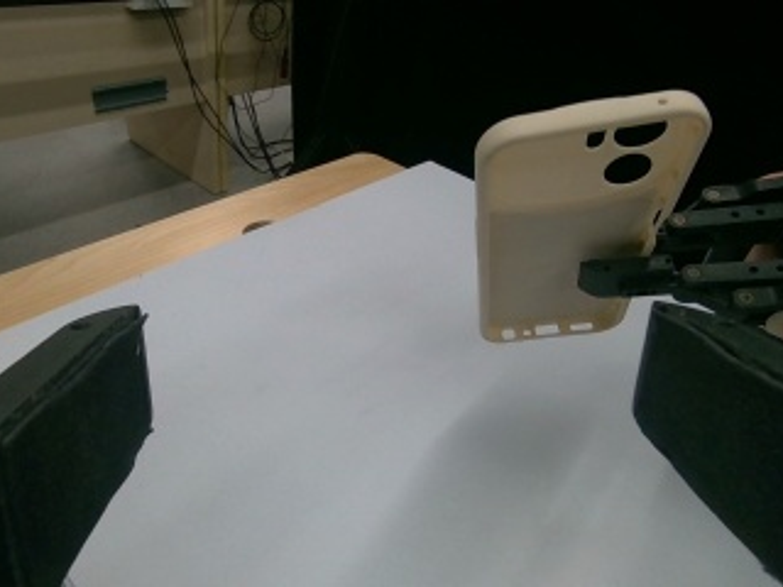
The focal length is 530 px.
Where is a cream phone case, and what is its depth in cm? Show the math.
Position in the image: (586, 165)
Endpoints: (478, 221), (669, 212)
Size in the image = √((669 − 478)² + (221 − 212)²) = 191 px
True size ≈ 8.4 cm
Distance from the camera = focal length × true size ÷ size in the image = 530 × 8.4 ÷ 191 = 23.3 cm
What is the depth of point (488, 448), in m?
0.333
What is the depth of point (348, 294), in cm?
44.1
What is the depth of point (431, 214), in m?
0.559
